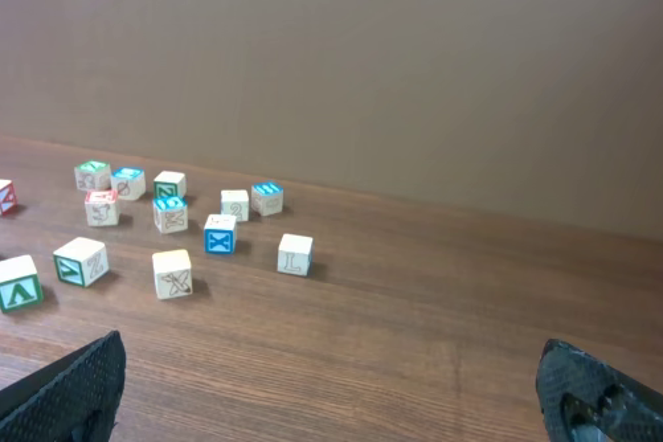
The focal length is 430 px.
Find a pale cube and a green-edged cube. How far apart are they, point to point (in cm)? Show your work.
Pale cube: pixel (81, 264), depth ≈ 36.9 cm
Green-edged cube: pixel (13, 277), depth ≈ 33.6 cm
Offset in the image plane ≈ 3.5 cm
Depth offset = 36.9 - 33.6 = 3.3 cm
Total distance = √(offset in the image plane² + depth offset²) = √(3.5² + 3.3²) = 4.8 cm
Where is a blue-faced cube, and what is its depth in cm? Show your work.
Pixel: (220, 228)
Opposite edges: (220, 215), (220, 253)
Apparent span = 253 - 215 = 38 px
Physical span ≈ 4.0 cm
Distance = focal length × physical span / apparent span = 430 × 4.0 / 38 = 45.3 cm
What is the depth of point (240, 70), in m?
0.59
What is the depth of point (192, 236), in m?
0.47
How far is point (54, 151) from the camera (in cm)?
64.9
